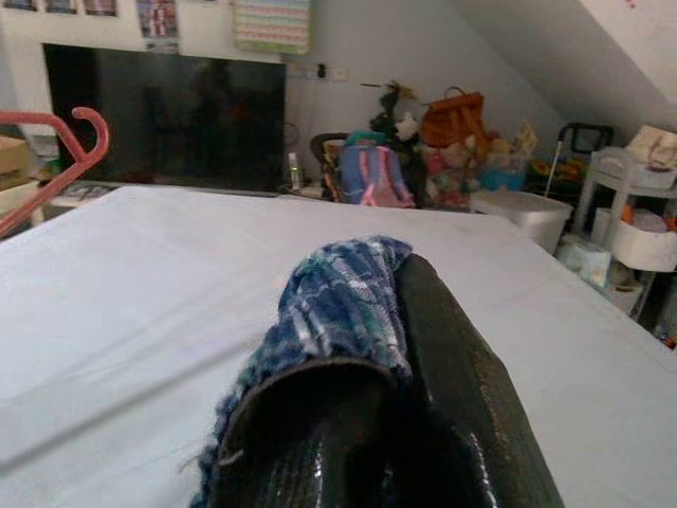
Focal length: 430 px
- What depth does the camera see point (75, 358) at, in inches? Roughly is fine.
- 13 inches
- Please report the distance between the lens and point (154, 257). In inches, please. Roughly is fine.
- 21 inches
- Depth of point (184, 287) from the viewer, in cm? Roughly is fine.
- 46 centimeters
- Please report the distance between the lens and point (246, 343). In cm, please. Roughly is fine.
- 37 centimeters
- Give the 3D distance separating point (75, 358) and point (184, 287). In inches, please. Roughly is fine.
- 6 inches
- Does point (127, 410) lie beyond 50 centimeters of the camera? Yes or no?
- no
